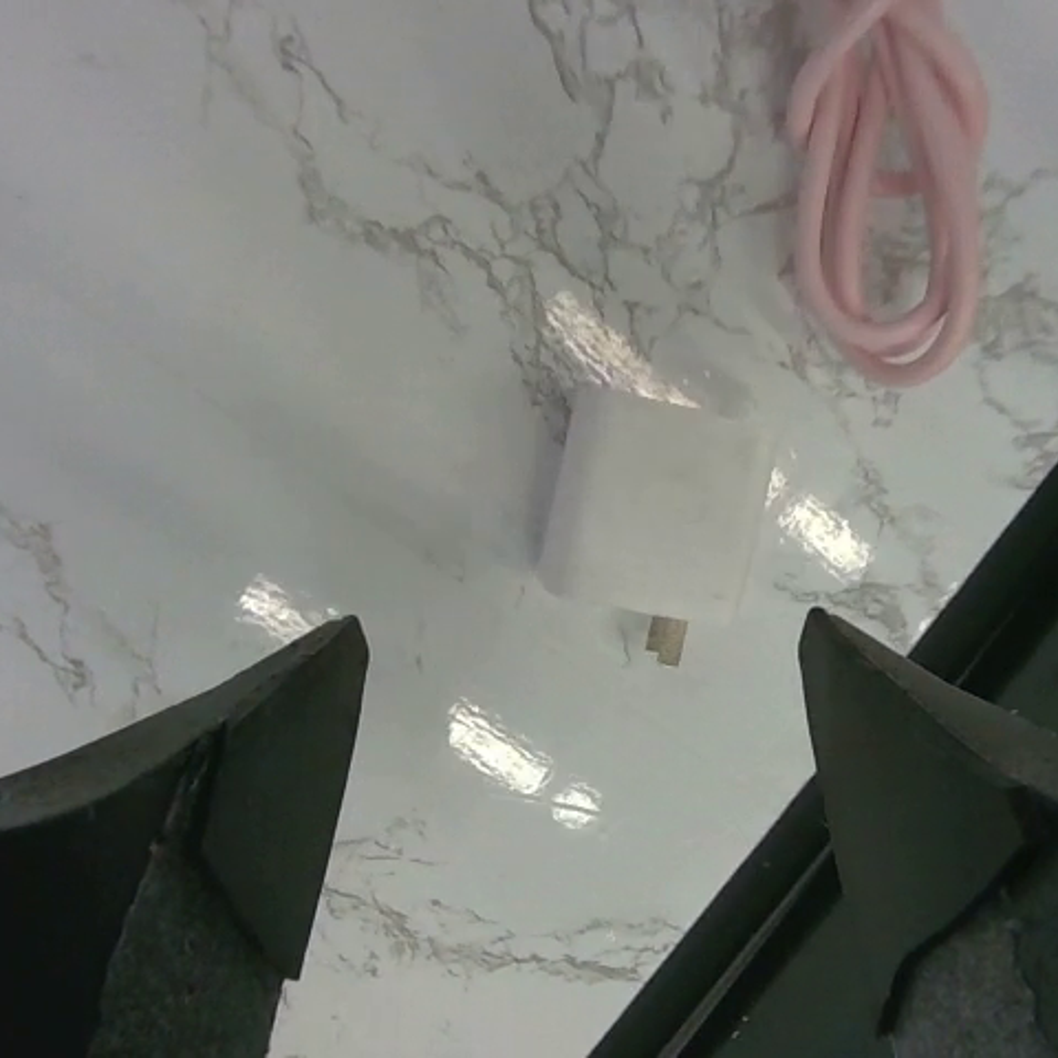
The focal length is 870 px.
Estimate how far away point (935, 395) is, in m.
0.269
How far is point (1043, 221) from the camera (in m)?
0.268
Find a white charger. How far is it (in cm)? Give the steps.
Pixel: (662, 483)
Opposite edges: (635, 612), (679, 405)
Size in pixels = √((679 − 635)² + (612 − 405)²) = 212 px
True size ≈ 5.5 cm
Depth = focal length × true size ÷ size in pixels = 870 × 5.5 ÷ 212 = 22.6 cm
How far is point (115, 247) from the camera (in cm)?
21.8
